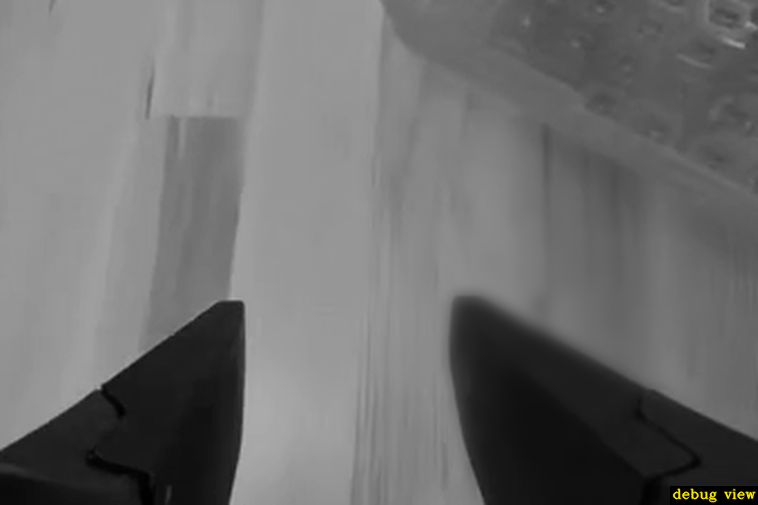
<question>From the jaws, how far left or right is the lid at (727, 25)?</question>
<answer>0.135 m right</answer>
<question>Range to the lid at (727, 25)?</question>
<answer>Approx. 0.236 m</answer>
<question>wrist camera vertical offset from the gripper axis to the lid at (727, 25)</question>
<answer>0.032 m up</answer>
